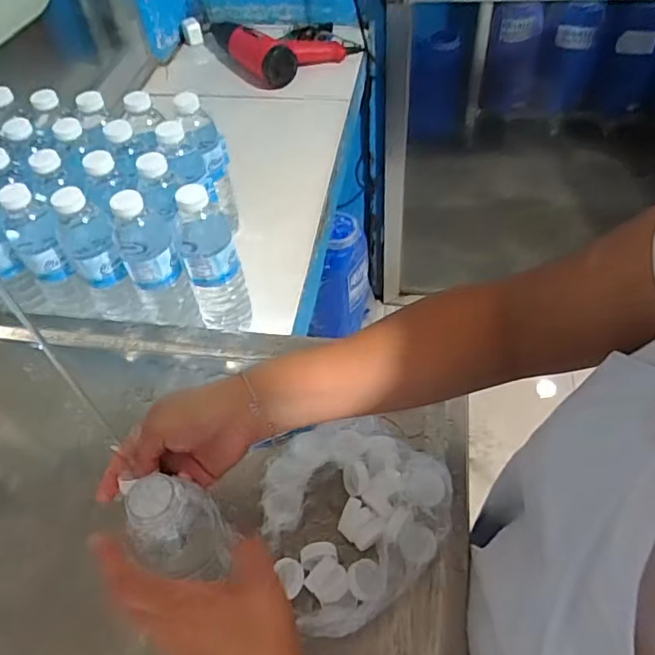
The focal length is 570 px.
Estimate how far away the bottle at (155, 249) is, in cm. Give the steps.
Opposite edges: (125, 189), (175, 325)
Real size ≈ 15.8 cm
Apparent size = √((175 - 125)² + (325 - 189)²) = 145 px
Distance from the camera = focal length × real size / apparent size = 570 × 15.8 / 145 = 62.1 cm
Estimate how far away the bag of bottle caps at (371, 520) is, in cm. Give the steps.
Opposite edges: (343, 419), (343, 637)
Real size ≈ 19.6 cm
Apparent size = 637 - 419 = 218 px
Distance from the camera = focal length × real size / apparent size = 570 × 19.6 / 218 = 51.2 cm
